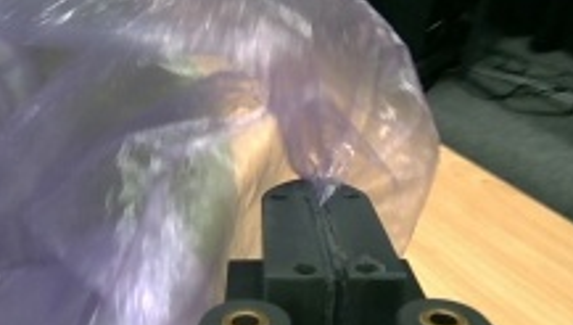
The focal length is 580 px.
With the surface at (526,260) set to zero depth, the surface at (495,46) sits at 159 centimetres.
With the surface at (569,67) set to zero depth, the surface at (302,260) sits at -189 centimetres.
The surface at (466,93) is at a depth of 182 centimetres.
